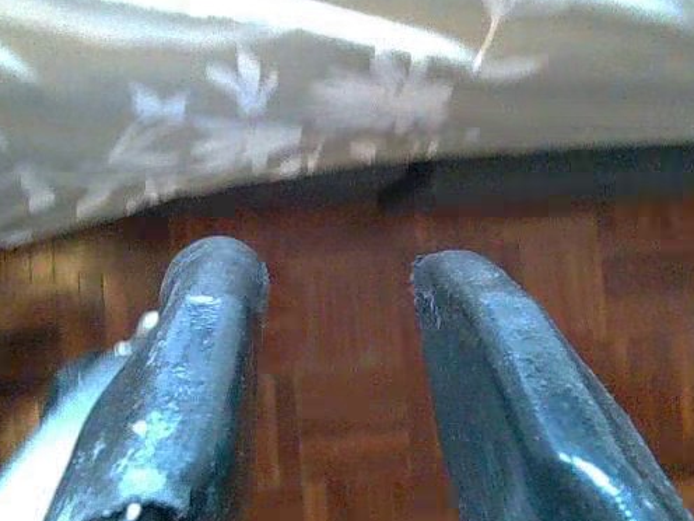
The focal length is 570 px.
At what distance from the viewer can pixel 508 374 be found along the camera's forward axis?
2.55 inches

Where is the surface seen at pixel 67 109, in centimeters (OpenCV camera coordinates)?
(-11.9, -6.4, 22.8)

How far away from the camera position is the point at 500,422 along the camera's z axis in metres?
0.065

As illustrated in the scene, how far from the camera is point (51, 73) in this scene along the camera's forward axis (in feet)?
0.682

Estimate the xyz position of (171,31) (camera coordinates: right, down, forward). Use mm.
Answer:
(-66, -86, 202)

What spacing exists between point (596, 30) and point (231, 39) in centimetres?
15.2

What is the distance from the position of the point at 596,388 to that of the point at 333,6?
0.184 meters

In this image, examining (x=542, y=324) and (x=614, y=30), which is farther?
(x=614, y=30)

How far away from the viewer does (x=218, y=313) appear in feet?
0.227

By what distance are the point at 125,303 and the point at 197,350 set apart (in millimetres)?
603

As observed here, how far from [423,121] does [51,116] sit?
17.9 centimetres

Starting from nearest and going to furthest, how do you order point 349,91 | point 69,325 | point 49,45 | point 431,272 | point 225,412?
1. point 225,412
2. point 431,272
3. point 49,45
4. point 349,91
5. point 69,325

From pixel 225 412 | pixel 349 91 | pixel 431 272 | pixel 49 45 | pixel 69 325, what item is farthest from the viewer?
pixel 69 325

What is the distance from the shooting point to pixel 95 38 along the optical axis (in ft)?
0.653

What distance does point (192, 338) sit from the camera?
6.4cm

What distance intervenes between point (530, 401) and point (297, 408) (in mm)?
635

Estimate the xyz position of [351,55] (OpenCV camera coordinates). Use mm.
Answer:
(2, -85, 227)

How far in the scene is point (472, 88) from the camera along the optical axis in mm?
264

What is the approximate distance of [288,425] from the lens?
2.202 feet

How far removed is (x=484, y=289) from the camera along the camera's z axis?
80 mm

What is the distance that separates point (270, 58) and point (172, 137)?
74 mm

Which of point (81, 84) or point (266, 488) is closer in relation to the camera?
point (81, 84)

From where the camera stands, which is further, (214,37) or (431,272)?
(214,37)
